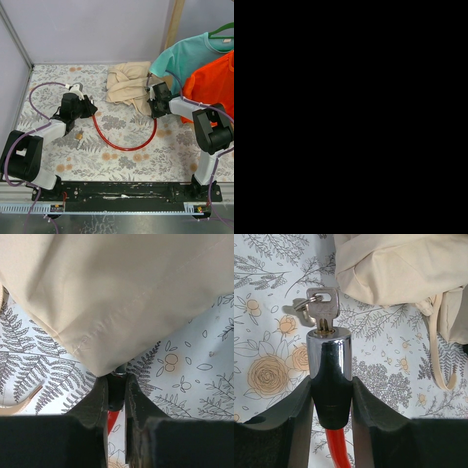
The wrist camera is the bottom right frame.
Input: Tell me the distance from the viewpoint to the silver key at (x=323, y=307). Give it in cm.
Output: 11.1 centimetres, roughly.
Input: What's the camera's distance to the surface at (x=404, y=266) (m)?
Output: Roughly 0.217 metres.
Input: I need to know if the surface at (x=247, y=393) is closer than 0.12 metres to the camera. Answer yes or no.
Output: No.
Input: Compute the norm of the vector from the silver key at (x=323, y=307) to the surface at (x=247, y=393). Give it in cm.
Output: It comes to 13.0 centimetres.
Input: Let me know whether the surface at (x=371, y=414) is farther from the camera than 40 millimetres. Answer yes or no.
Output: Yes.
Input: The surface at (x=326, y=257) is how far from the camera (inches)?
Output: About 9.8 inches from the camera.
